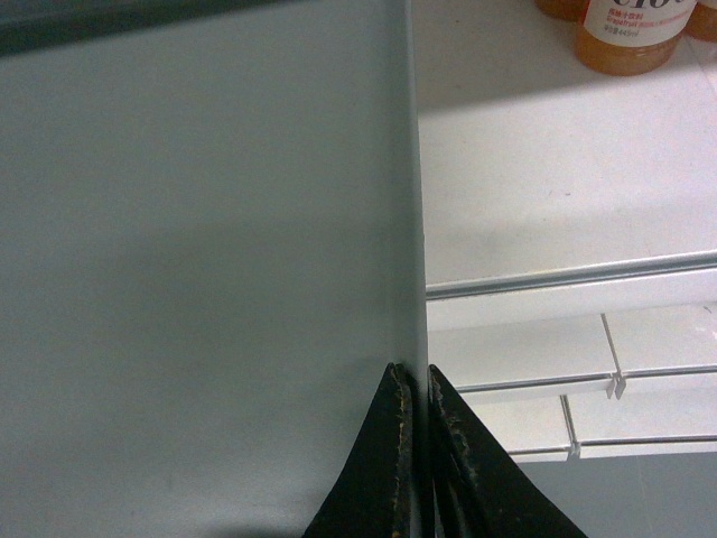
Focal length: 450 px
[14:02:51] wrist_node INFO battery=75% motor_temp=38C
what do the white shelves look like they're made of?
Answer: they look like they're made of painted metal.
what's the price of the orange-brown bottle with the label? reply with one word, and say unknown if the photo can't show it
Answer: unknown
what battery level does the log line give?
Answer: it says 75%
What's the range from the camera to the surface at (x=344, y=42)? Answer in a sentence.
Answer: As far as I can tell, the surface at (x=344, y=42) is 144 mm from the camera.
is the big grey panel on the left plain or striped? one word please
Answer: plain
